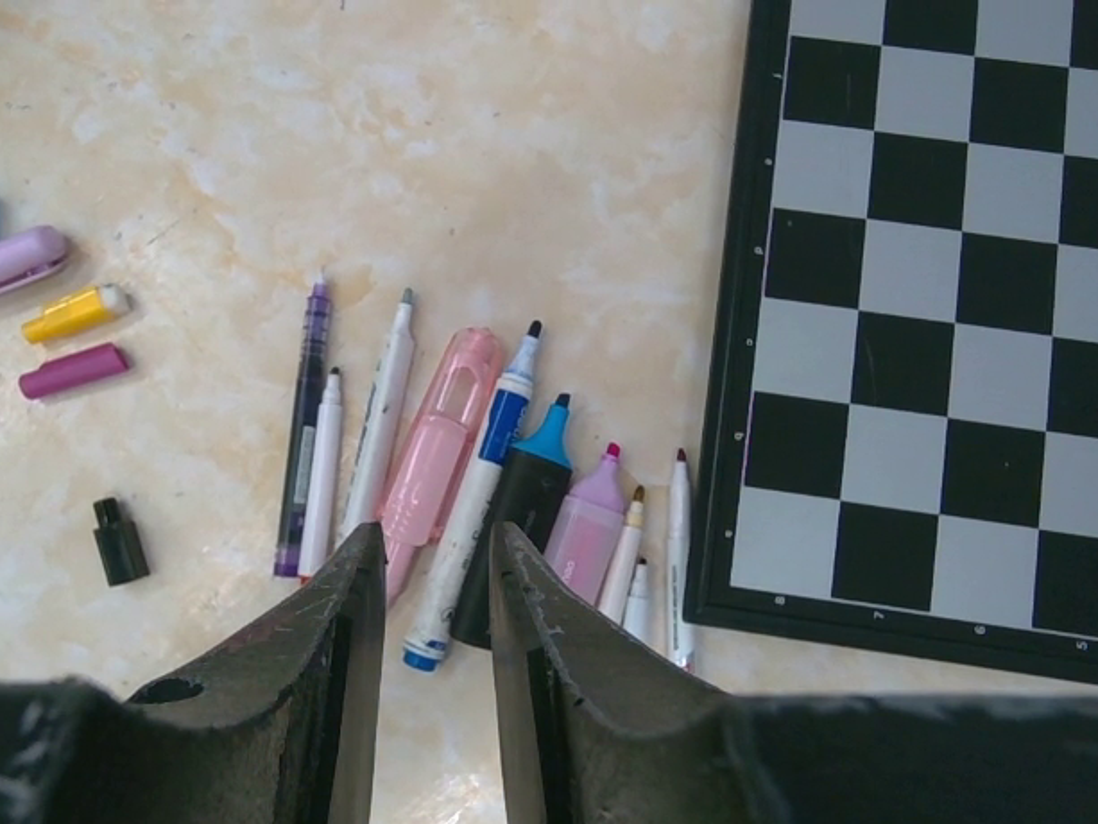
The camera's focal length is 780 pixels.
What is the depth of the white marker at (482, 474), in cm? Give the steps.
Real size ≈ 13.9 cm
Edges: (418, 669), (534, 320)
Size in pixels = √((534 - 418)² + (669 - 320)²) = 368 px
Depth = focal length × real size / size in pixels = 780 × 13.9 / 368 = 29.5 cm
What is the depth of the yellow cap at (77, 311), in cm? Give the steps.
Real size ≈ 4.4 cm
Edges: (22, 333), (124, 294)
Size in pixels = √((124 - 22)² + (333 - 294)²) = 109 px
Depth = focal length × real size / size in pixels = 780 × 4.4 / 109 = 31.5 cm
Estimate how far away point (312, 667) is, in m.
0.082
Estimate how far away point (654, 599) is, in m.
0.297
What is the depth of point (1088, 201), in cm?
28.9
